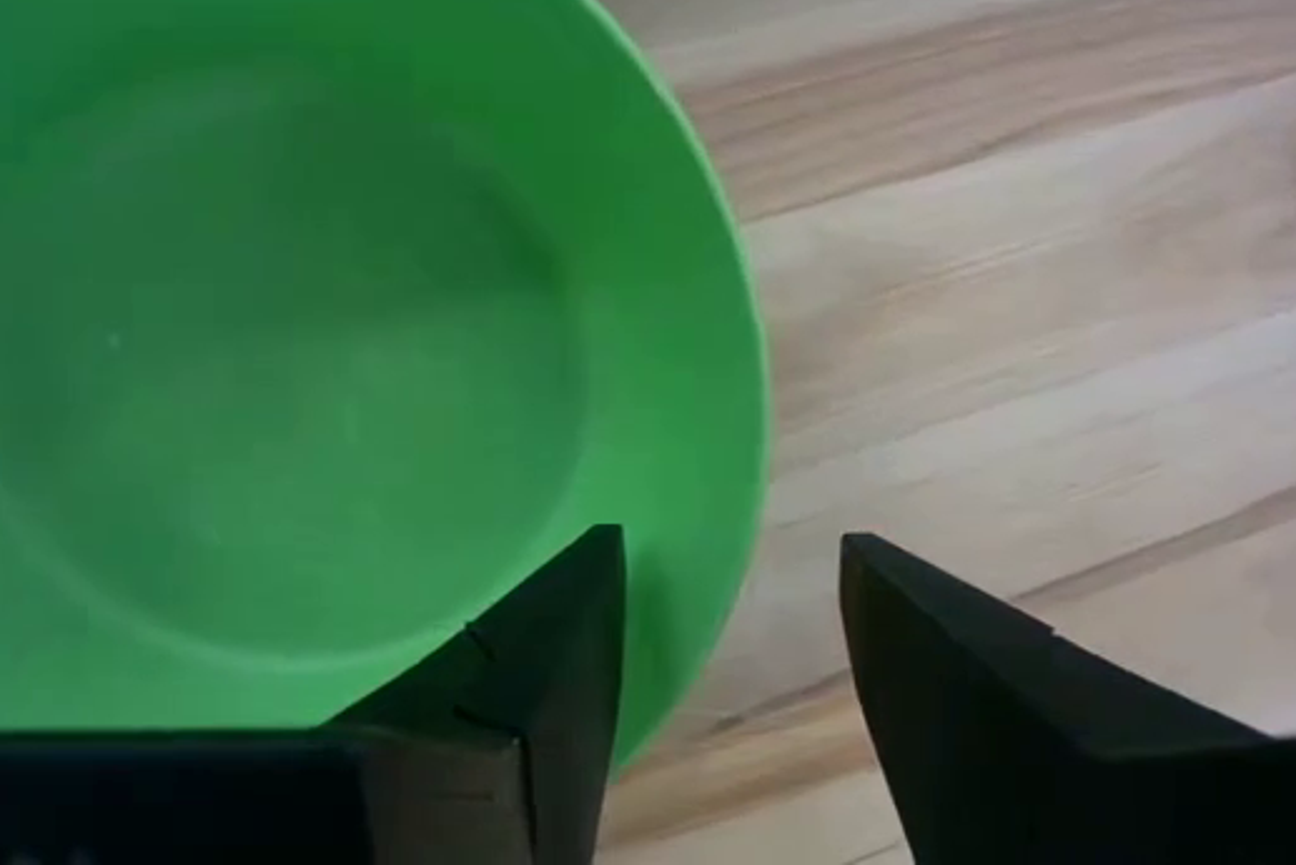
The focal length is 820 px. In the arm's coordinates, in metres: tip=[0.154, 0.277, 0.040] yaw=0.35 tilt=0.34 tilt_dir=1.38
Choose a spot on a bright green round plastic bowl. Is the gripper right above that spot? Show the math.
Bright green round plastic bowl: pixel (307, 324)
Where the gripper would land: (736, 562)
Offset right in the image ~ -0.061 m
Offset up in the image ~ 0.033 m
Image right, in the arm's axes = (cos(yaw), sin(yaw)) = (cos(0.35), sin(0.35)) = (0.939, 0.343)
Image up, in the arm's axes = (-sin(yaw), cos(yaw)) = (-0.343, 0.939)
Move = offset right * image right + offset up * image up = -0.061 * (0.939, 0.343) + 0.033 * (-0.343, 0.939) = (-0.069, 0.010) m
Goal = tip + move = (0.154, 0.277) + (-0.069, 0.010) = (0.085, 0.287) m
Distance to move = sqrt((-0.069)**2 + 0.010**2) = 0.070 m
Lined up (within 0.02 m)? 0.070 >= 0.02, so no
